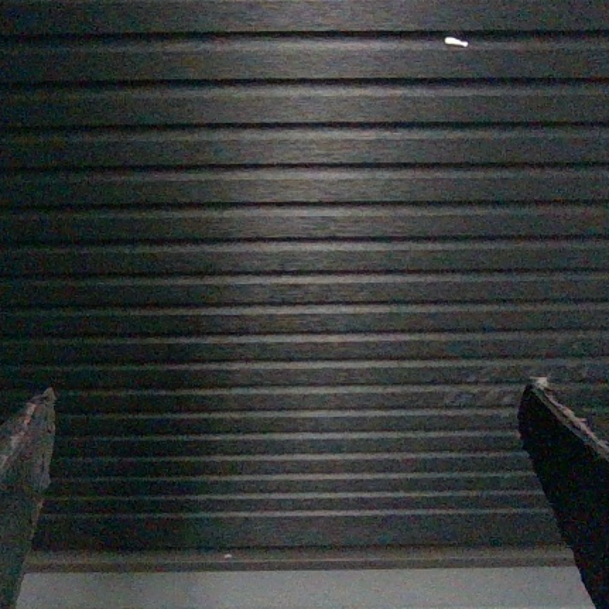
<question>Question for the scene: gripper goes 10 centimetres ahead in its facing direction — is the small white fleck at (455, 41) still beyond it? (yes/no)</question>
<answer>yes</answer>
<question>In the gripper's own frame, what's the up/down move from the current aim to the small white fleck at (455, 41), in cm? No need to be exact. Leave out the unit. Positive means up.</question>
<answer>3</answer>
<question>So is the small white fleck at (455, 41) left of the fingers, or right of them?</question>
<answer>right</answer>
